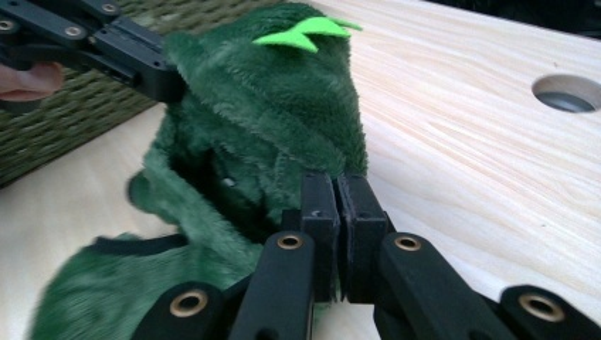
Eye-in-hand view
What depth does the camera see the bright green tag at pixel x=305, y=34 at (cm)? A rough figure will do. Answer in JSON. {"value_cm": 9}
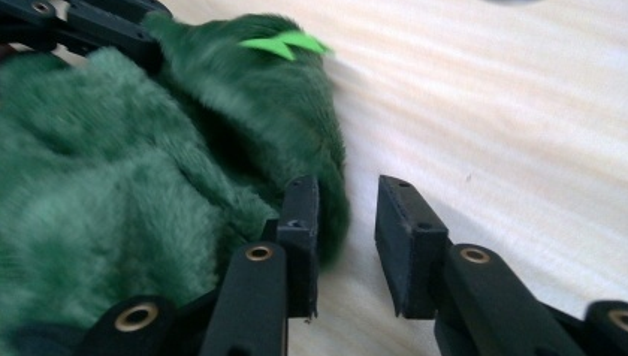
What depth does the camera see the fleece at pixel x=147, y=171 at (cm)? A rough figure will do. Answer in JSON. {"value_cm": 9}
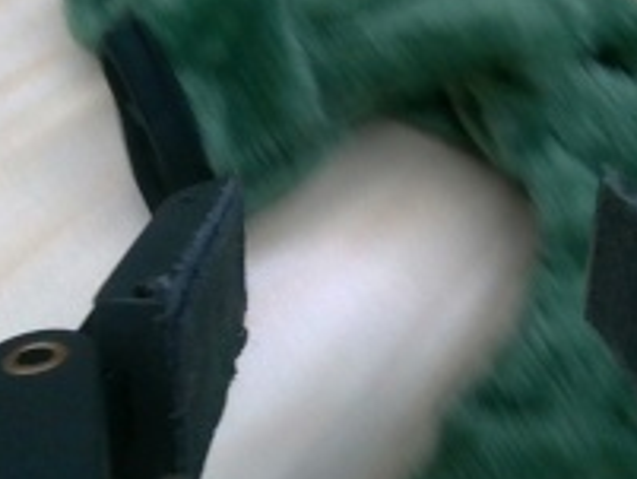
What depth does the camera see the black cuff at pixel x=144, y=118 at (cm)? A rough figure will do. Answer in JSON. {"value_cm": 15}
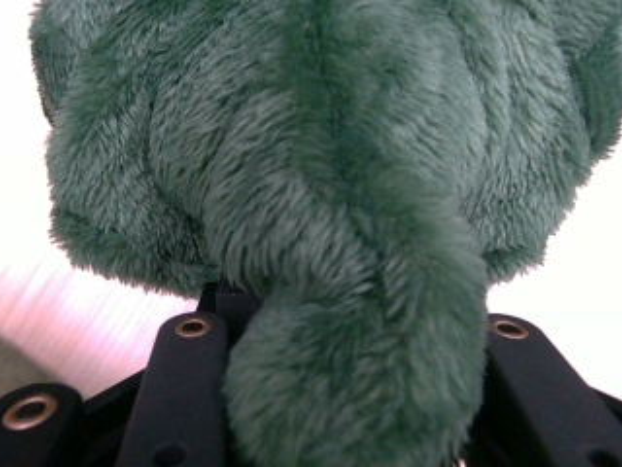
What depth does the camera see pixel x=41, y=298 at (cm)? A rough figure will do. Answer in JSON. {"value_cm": 25}
